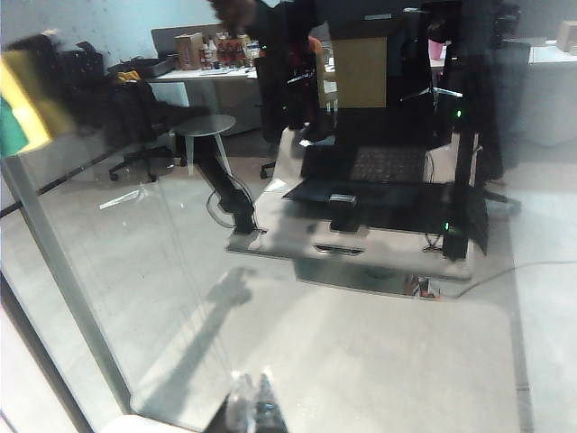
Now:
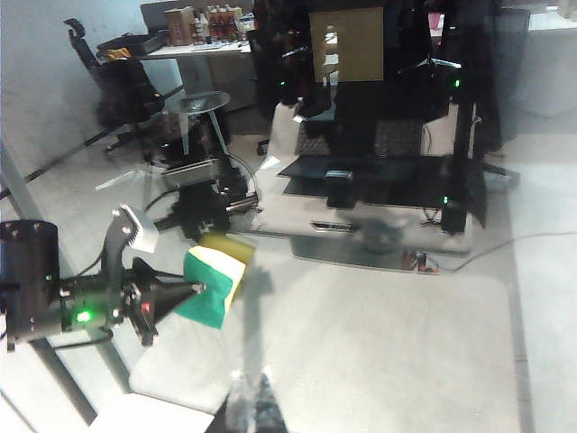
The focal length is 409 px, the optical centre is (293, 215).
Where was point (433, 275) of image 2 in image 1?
[435, 301]
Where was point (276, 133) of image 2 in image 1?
[282, 157]
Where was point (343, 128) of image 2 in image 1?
[347, 153]
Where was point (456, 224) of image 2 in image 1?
[458, 250]
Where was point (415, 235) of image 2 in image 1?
[416, 260]
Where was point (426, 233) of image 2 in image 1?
[428, 258]
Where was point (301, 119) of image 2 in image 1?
[307, 143]
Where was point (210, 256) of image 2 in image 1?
moved
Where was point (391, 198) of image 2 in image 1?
[393, 222]
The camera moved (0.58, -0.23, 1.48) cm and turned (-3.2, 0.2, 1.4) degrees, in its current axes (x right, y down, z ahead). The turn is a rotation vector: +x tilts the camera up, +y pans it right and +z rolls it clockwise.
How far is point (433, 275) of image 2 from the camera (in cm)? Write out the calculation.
Match in image 1: (435, 301)
Lens distortion: small
With the camera's turn undone = (435, 301) rotated by (3.2, -0.2, -1.4) degrees = (434, 274)
Disparity in x = 434 - 433 = 1 px, too small to triangulate
Estimated depth: about 99.2 cm
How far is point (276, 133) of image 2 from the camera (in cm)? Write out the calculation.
Match in image 1: (282, 157)
Lens distortion: small
With the camera's turn undone = (282, 157) rotated by (3.2, -0.2, -1.4) degrees = (279, 134)
Disparity in x = 279 - 276 = 3 px, too small to triangulate
Estimated depth: about 158.9 cm
